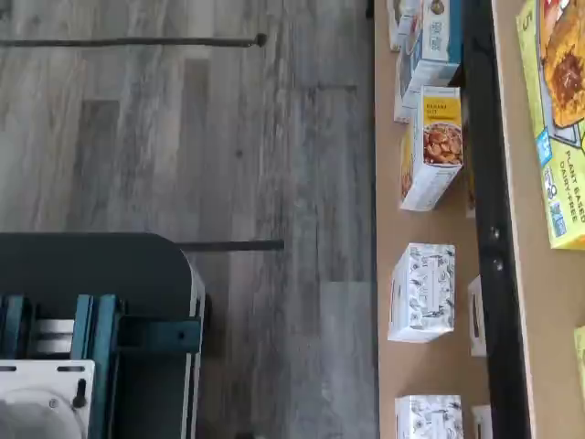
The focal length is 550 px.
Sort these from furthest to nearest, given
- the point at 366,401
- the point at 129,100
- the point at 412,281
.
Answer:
the point at 129,100 > the point at 366,401 > the point at 412,281

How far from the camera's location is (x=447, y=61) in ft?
2.700

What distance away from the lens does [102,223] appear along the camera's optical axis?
1.069m

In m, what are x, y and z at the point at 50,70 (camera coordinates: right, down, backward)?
(-0.524, -0.333, -1.167)

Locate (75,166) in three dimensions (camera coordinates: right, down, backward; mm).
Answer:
(-448, -124, -1103)

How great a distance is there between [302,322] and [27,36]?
85.8 centimetres

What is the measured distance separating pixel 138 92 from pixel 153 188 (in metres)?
0.215

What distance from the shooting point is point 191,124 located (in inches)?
43.85

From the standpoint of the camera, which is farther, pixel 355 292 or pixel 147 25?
pixel 147 25

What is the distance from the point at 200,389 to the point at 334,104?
60.1 cm

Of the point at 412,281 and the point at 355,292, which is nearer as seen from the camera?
the point at 412,281

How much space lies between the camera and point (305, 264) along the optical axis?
1.023 m

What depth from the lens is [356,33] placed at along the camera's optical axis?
1158 mm

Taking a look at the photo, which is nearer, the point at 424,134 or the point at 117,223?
the point at 424,134

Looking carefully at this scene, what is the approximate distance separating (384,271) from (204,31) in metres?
0.652

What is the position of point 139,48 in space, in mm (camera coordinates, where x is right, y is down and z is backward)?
(-340, -381, -1173)

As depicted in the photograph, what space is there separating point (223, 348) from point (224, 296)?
9.4 cm

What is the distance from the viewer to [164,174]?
42.77 inches

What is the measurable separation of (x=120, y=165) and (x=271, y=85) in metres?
0.342

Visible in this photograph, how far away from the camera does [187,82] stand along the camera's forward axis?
1.142 meters

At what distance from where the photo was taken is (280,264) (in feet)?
3.363

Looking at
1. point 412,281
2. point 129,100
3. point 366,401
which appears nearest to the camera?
point 412,281

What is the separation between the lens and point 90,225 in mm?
1070
